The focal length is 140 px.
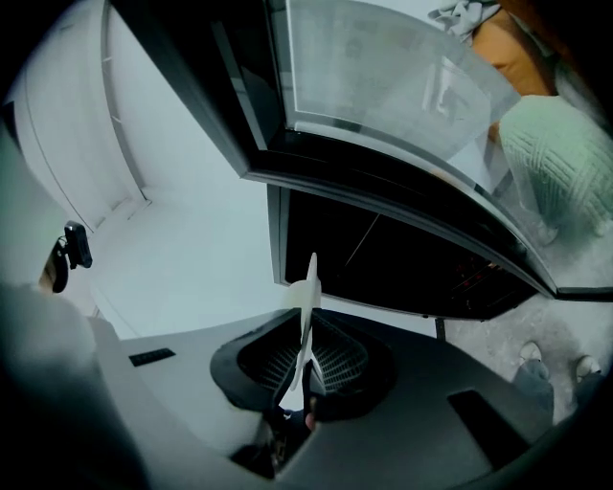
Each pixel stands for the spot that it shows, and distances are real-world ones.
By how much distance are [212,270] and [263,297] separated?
0.323 meters

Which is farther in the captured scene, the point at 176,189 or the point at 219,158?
the point at 176,189

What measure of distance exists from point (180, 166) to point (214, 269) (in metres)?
0.690

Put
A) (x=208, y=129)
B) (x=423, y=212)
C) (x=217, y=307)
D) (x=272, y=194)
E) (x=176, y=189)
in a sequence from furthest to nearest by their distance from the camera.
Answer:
(x=176, y=189), (x=217, y=307), (x=272, y=194), (x=423, y=212), (x=208, y=129)

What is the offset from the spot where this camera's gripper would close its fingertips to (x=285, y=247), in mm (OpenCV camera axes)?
(-31, -43, 150)

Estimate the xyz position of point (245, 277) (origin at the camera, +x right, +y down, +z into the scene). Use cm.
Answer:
(-30.9, 17.9, 68.3)

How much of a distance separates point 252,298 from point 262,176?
2.157 feet

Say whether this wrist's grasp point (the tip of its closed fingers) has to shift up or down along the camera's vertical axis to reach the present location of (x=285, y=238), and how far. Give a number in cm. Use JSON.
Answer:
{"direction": "up", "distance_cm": 5.8}

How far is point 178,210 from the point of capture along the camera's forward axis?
923mm

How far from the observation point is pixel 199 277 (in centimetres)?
64.5

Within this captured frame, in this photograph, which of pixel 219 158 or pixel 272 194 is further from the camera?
pixel 219 158

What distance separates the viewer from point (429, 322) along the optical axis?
23.32 inches

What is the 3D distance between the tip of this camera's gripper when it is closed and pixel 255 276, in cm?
64.9

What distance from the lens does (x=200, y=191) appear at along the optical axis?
2.618ft

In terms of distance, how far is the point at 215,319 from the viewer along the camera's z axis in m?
0.540

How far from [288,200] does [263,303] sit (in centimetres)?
58.3

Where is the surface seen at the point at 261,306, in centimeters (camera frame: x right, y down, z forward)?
(-20.6, 29.6, 60.7)

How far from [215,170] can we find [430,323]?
145.7cm

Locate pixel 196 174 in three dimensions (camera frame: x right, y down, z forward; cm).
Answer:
(-66.8, -40.6, 70.3)

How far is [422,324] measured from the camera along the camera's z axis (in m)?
0.587

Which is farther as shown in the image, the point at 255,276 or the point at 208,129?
the point at 255,276

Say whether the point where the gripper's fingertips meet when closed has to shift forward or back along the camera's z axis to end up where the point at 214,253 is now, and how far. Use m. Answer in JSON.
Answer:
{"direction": "forward", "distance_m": 0.634}

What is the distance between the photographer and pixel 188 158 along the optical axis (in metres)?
0.624

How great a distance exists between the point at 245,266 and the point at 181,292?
14.70 inches

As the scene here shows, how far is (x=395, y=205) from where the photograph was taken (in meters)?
0.083

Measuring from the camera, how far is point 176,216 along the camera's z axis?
882 millimetres

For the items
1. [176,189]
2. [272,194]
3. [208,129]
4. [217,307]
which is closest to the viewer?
[208,129]
